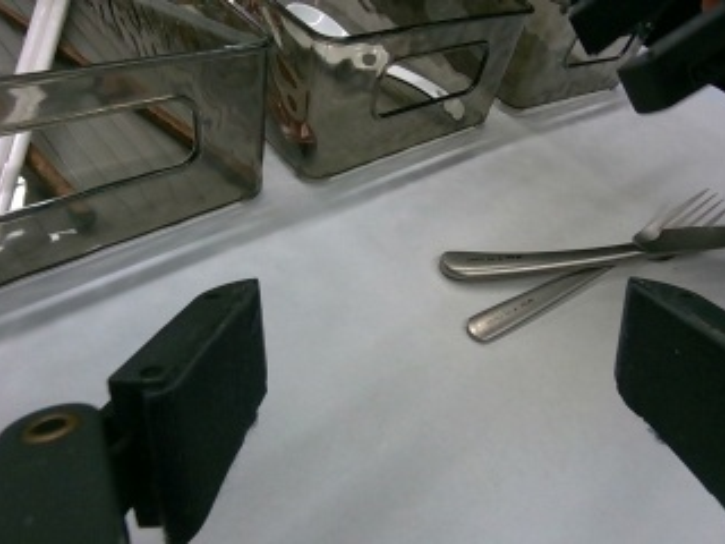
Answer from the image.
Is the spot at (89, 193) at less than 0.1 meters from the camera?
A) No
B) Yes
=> A)
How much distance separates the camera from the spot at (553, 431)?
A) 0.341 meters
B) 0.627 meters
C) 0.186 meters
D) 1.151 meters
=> C)
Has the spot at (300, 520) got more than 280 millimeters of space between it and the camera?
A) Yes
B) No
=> B)
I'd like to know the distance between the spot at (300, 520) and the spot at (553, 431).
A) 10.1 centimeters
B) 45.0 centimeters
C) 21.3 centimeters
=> A)
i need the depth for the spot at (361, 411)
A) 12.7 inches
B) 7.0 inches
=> B)
